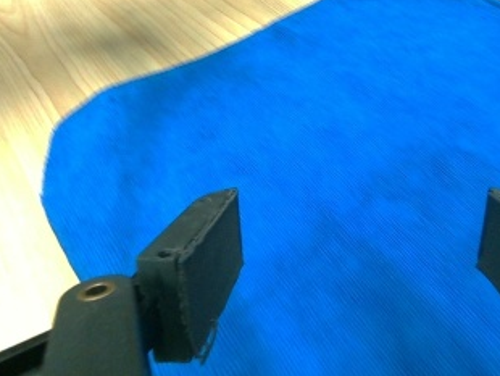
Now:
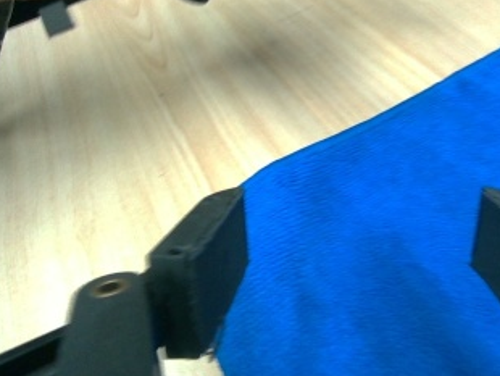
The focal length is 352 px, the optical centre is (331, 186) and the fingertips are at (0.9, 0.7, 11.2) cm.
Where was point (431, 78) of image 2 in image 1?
[252, 25]
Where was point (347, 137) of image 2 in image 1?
[179, 70]
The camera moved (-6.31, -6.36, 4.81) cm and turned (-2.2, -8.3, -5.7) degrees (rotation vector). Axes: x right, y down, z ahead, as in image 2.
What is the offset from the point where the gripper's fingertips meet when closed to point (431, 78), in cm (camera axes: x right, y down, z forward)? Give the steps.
In image 1: (252, 25)
Lens distortion: small
Without the rotation = (252, 25) rotated by (2.2, 8.3, 5.7) degrees = (320, 7)
Shift in x = 320 − 431 = -111 px
Pixels from centre = 320 − 331 = -11 px
Depth = (focal length × move right − pixels from centre × move ahead) / shift = (352 × (-6.31) − (-11) × 4.81) / (-111) = (-2221.12 − (-52.91)) / (-111) = -2168.21 / (-111) = 19.5 cm
Right of the camera = (x − centre x) × depth / focal length = (431 − 331) × 19.5 / 352 = 5.5 cm
Down from the camera = (y − centre y) × depth / focal length = (78 − 186) × 19.5 / 352 = -6.0 cm
From the fingertips = (right, down, depth) − fingertips = (5.5, -6.0, 19.5) − (0.9, 0.7, 11.2) = (4.6, -6.7, 8.3) cm
Between the fingers? no
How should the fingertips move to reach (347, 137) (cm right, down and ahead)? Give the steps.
In image 1: (179, 70)
Lens distortion: small
Without the rotation = (179, 70) rotated by (2.2, 8.3, 5.7) degrees = (247, 49)
Shift in x = 247 − 347 = -100 px
Pixels from centre = 247 − 331 = -84 px
Depth = (focal length × move right − pixels from centre × move ahead) / shift = (352 × (-6.31) − (-84) × 4.81) / (-100) = (-2221.12 − (-404.04)) / (-100) = -1817.08 / (-100) = 18.2 cm
Right of the camera = (x − centre x) × depth / focal length = (347 − 331) × 18.2 / 352 = 0.8 cm
Down from the camera = (y − centre y) × depth / focal length = (137 − 186) × 18.2 / 352 = -2.5 cm
From the fingertips = (right, down, depth) − fingertips = (0.8, -2.5, 18.2) − (0.9, 0.7, 11.2) = (-0.1, -3.2, 7.0) cm
Between the fingers? no
